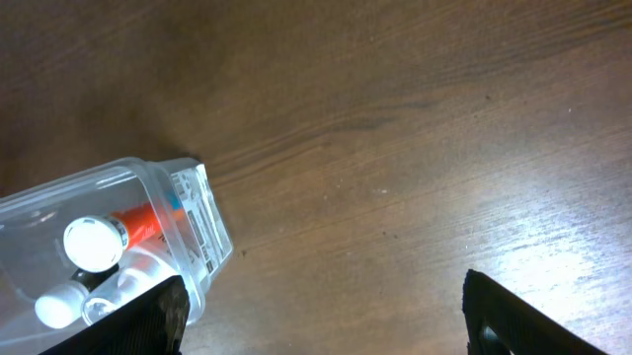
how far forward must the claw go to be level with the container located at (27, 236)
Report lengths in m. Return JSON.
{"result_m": 0.231}

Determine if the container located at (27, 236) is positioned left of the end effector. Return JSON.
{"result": true}

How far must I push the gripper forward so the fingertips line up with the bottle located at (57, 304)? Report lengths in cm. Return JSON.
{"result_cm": 10.0}

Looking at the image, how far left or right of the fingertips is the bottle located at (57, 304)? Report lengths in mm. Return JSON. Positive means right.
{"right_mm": -188}

